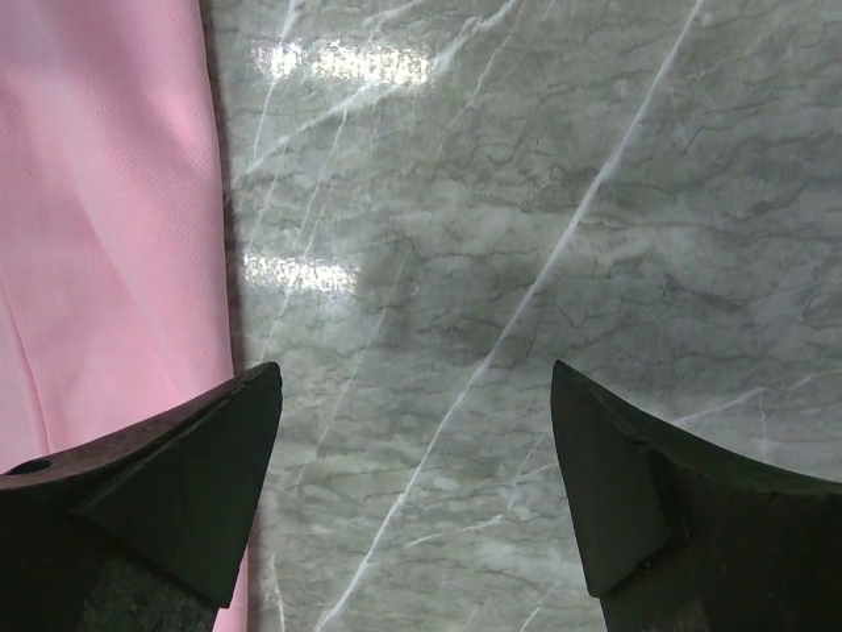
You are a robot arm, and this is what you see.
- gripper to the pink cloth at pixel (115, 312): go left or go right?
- Left.
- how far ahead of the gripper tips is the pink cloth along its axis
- 1.8 inches.
